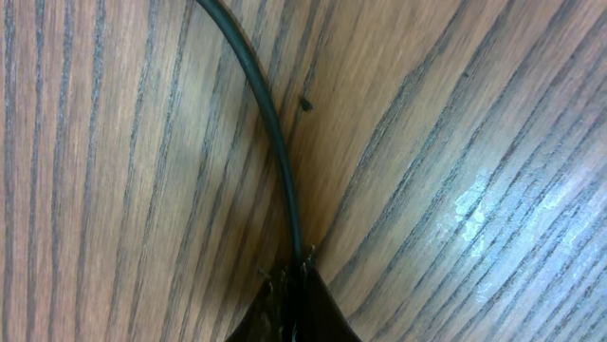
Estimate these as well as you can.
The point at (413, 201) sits 8.4 cm from the camera.
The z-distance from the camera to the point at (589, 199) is 8.0 cm.
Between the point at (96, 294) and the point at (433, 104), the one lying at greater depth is the point at (96, 294).
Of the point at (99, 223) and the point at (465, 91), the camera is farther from the point at (99, 223).
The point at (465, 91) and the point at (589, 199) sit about 4.5 cm from each other.
